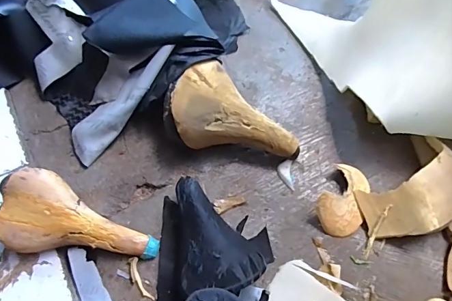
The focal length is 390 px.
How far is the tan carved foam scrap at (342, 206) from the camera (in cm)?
63.8
